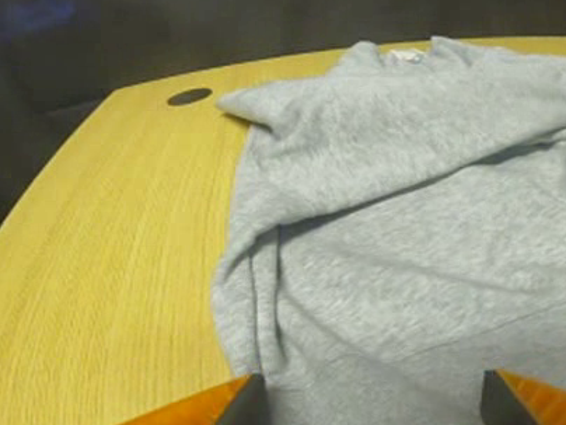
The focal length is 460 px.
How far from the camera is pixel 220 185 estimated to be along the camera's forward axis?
1.069 feet

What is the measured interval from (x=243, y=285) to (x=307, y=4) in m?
0.614

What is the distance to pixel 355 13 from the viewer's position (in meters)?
0.657

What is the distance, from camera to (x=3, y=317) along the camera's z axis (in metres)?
0.245

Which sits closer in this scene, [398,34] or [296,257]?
[296,257]

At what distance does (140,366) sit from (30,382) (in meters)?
0.071

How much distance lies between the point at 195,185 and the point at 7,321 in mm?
177

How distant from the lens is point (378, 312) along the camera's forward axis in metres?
0.185

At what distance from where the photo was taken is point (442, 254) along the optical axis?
0.208 m

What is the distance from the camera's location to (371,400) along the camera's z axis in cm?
14.9

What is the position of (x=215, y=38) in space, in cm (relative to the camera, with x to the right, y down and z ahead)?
(-12.5, -32.5, 69.2)

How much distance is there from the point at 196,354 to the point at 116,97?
1.917 feet

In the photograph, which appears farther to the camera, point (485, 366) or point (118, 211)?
point (118, 211)

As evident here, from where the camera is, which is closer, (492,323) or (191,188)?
(492,323)

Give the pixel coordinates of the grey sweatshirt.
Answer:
[484,240]

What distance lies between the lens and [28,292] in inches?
10.27

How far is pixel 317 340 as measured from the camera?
17.8 centimetres

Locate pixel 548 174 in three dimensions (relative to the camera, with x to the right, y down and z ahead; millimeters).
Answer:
(164, -29, 244)
